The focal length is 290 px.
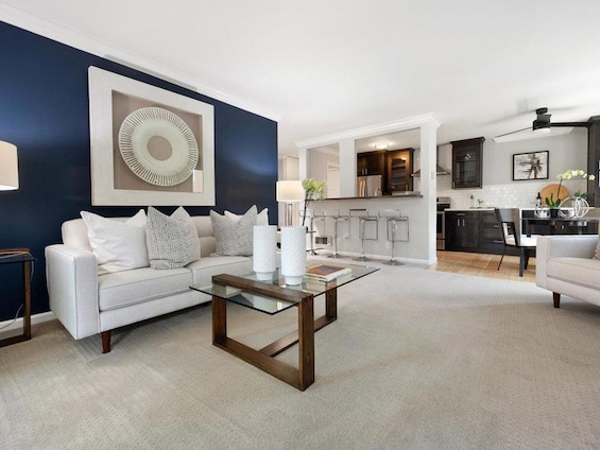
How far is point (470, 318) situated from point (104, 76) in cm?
386

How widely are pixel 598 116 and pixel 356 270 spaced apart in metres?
5.64

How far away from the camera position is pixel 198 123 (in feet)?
11.4

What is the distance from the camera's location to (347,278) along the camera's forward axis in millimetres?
1880

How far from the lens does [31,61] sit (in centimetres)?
231

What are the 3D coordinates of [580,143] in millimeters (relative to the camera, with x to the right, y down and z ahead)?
(5189, -1506, 5309)

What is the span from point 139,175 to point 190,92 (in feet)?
4.10

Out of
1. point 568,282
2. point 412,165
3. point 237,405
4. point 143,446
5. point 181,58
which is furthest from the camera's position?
point 412,165

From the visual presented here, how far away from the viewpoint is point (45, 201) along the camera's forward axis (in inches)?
93.7

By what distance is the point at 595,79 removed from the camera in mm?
3419

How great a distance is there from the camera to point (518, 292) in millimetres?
3033

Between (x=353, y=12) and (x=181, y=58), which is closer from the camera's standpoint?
(x=353, y=12)

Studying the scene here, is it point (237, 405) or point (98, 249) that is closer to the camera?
point (237, 405)

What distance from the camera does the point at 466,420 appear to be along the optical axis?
3.85 feet

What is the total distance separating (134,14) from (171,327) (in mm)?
2483

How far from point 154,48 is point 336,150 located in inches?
200

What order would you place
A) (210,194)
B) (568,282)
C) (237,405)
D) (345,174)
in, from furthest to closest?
(345,174) → (210,194) → (568,282) → (237,405)

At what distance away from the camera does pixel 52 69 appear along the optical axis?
2408 millimetres

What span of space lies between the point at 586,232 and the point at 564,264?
68.9 inches

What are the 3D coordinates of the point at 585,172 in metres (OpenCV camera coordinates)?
(5.14, -0.95, 5.16)

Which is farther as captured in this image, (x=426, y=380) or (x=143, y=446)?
(x=426, y=380)

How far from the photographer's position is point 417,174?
664 centimetres

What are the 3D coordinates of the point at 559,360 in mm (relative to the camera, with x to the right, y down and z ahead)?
(1484, 775, 1643)
